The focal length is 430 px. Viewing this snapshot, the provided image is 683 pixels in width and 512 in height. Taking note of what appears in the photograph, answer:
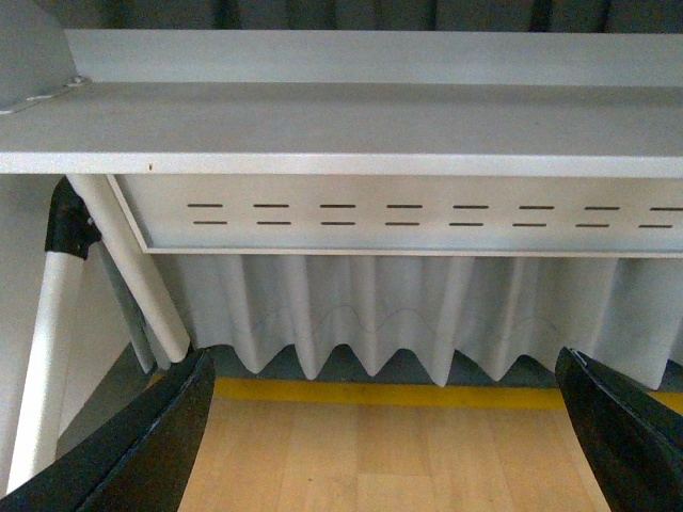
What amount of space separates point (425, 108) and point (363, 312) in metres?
0.371

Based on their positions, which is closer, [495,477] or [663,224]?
[663,224]

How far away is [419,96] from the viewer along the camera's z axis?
1.718ft

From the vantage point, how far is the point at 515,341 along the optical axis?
796 millimetres

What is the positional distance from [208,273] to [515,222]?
49.6 centimetres

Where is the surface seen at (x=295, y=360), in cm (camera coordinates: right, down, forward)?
(-9.2, 19.6, 85.6)

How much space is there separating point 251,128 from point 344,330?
459 mm

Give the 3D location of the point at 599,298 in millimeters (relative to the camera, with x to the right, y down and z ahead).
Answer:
(409, 57, 670)

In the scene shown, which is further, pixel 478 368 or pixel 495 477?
pixel 478 368

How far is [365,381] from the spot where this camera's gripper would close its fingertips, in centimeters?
78.4

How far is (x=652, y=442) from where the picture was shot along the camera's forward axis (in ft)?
0.233

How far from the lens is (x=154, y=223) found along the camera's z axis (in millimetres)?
569

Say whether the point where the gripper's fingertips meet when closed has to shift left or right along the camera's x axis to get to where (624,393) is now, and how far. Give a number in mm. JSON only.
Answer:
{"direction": "right", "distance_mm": 45}

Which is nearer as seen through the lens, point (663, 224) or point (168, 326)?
point (663, 224)

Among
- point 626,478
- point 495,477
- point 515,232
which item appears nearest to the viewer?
point 626,478

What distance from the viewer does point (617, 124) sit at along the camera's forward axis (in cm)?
44.3

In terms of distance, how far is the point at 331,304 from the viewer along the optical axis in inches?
30.10

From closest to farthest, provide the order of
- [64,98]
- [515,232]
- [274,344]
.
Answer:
[64,98] < [515,232] < [274,344]

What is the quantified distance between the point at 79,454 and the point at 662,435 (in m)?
0.095

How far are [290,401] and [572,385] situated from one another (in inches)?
30.44

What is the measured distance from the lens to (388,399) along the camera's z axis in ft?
2.675

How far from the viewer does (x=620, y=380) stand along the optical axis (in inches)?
3.32

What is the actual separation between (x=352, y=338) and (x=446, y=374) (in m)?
0.189

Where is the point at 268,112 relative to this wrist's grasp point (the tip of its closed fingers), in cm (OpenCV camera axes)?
(-8.9, -18.6, 36.7)

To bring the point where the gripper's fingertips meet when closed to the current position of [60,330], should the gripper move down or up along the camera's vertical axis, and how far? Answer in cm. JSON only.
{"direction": "down", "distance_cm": 5.4}

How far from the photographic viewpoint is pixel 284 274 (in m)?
0.694

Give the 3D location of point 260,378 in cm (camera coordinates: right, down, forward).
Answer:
(-16.2, 23.5, 86.3)
